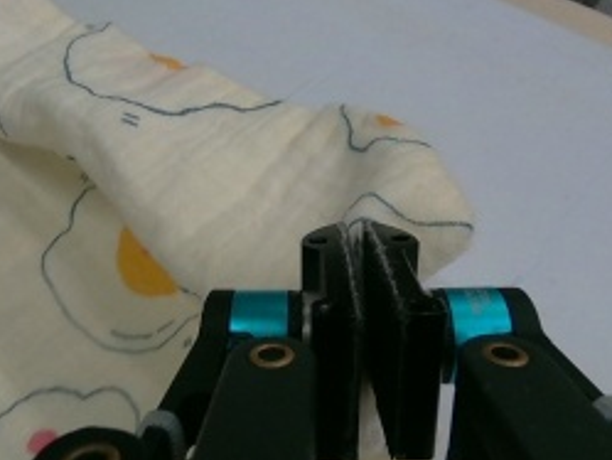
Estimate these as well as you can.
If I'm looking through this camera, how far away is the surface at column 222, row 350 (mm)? 78 mm.
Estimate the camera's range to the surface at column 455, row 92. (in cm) 26.6 cm.
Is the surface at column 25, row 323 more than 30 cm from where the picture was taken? No.
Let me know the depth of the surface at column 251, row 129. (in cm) 17.2 cm.
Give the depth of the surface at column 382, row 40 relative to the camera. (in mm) 291 mm.
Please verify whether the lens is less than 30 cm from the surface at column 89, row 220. Yes.
